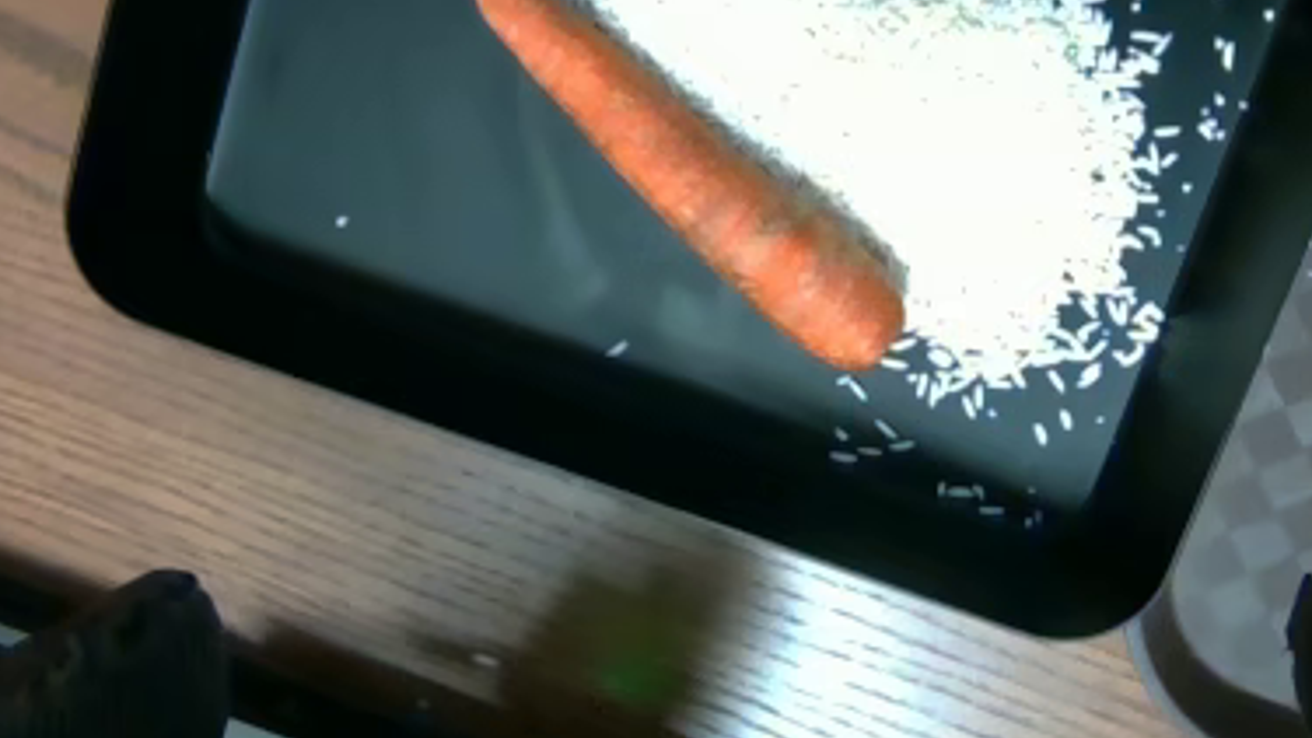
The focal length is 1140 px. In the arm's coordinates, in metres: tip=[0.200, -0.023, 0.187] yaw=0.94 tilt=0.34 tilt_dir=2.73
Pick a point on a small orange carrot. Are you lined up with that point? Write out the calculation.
Small orange carrot: pixel (767, 239)
Spot straight below the gripper: (800, 278)
Offset right in the image ≈ -0.007 m
Offset up in the image ≈ 0.008 m
Image right, in the arm's axes = (cos(yaw), sin(yaw)) = (cos(0.94), sin(0.94)) = (0.590, 0.808)
Image up, in the arm's axes = (-sin(yaw), cos(yaw)) = (-0.808, 0.590)
Move = offset right × image right + offset up × image up = -0.007 × (0.590, 0.808) + 0.008 × (-0.808, 0.590) = (-0.011, -0.001) m
New position = tip + move = (0.200, -0.023) + (-0.011, -0.001) = (0.189, -0.024) m
Distance to move = √((-0.011)² + (-0.001)²) = 0.011 m
Lined up (within 0.02 m)? 0.011 < 0.02, so yes
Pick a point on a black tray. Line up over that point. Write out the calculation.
Black tray: pixel (309, 99)
Spot straight below the gripper: (800, 278)
Offset right in the image ≈ -0.130 m
Offset up in the image ≈ 0.040 m
Image right, in the arm's axes = (cos(yaw), sin(yaw)) = (cos(0.94), sin(0.94)) = (0.590, 0.808)
Image up, in the arm's axes = (-sin(yaw), cos(yaw)) = (-0.808, 0.590)
Move = offset right × image right + offset up × image up = -0.130 × (0.590, 0.808) + 0.040 × (-0.808, 0.590) = (-0.109, -0.081) m
New position = tip + move = (0.200, -0.023) + (-0.109, -0.081) = (0.091, -0.104) m
Distance to move = √((-0.109)² + (-0.081)²) = 0.136 m
Lined up already (within 0.02 m)? 0.136 ≥ 0.02, so no
